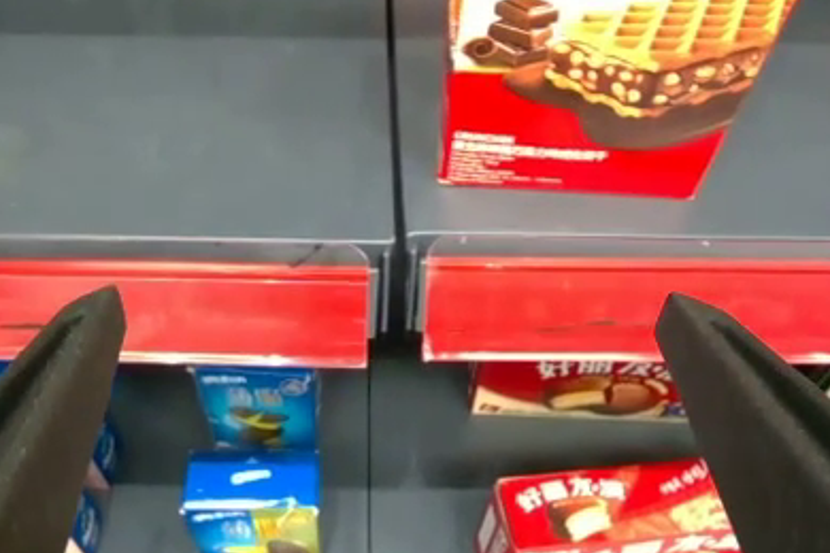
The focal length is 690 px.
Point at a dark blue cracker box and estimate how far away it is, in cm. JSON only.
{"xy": [252, 492], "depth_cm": 49.7}
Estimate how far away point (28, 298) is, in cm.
25.3
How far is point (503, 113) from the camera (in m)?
0.238
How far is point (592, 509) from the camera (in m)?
0.503
